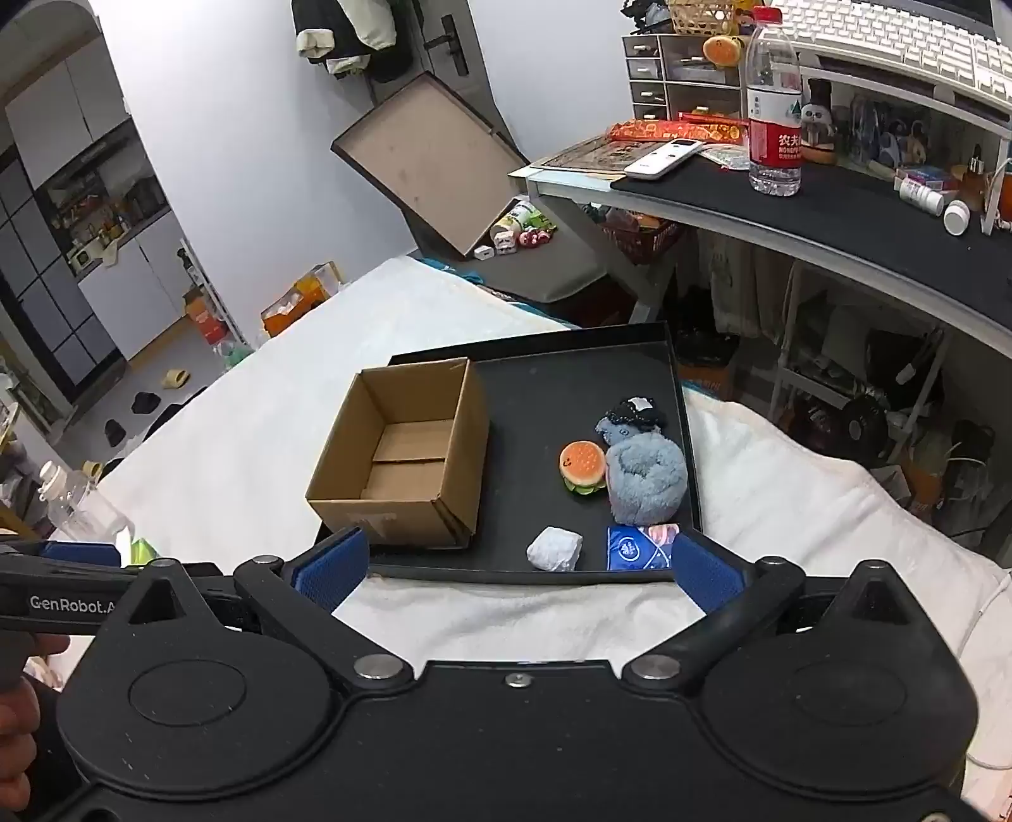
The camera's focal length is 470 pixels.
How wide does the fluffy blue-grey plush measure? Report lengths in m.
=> 0.071
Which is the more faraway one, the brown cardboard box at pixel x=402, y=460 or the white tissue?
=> brown cardboard box
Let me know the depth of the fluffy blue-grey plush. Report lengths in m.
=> 0.417
